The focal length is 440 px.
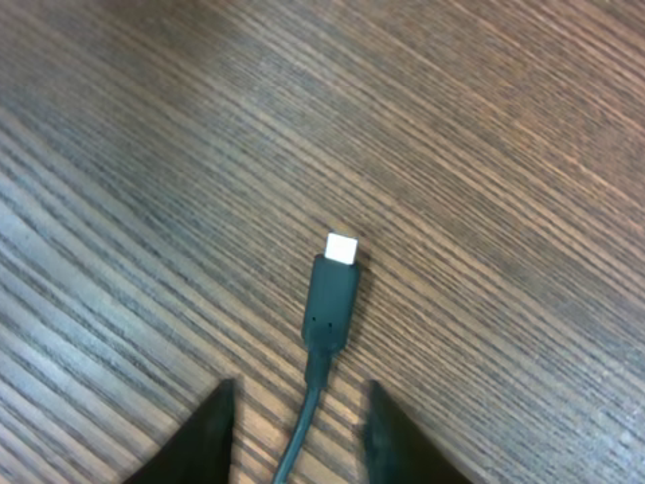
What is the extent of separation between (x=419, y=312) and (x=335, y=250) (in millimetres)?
28

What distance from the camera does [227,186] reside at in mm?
117

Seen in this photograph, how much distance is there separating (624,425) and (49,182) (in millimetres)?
169

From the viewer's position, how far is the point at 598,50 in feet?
0.352

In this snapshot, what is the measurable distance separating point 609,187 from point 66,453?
16.9 cm

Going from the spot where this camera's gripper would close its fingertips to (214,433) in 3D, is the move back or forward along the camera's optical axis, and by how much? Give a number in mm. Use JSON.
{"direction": "back", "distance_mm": 26}

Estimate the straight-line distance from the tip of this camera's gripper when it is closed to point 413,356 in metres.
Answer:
0.037

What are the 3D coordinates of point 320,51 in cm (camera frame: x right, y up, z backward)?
(-0.1, 4.9, -11.2)

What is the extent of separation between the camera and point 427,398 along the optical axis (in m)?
0.118

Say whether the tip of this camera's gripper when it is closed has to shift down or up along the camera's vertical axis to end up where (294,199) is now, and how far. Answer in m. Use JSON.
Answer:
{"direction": "up", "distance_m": 0.046}

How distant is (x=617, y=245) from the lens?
0.111m

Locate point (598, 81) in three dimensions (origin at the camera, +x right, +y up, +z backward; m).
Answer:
(0.067, 0.039, -0.108)

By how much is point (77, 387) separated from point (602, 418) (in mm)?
146

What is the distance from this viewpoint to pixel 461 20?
10.9 cm

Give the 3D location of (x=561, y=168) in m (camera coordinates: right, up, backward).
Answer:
(0.059, 0.018, -0.110)

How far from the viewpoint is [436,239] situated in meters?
0.114

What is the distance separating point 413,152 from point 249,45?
0.169ft

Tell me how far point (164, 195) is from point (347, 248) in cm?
5.3

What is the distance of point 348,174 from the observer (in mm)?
115

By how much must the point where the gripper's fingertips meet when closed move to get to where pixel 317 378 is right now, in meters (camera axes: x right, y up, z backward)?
(0.004, -0.003, -0.024)

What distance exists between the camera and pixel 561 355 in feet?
0.374

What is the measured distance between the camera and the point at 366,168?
0.114 metres
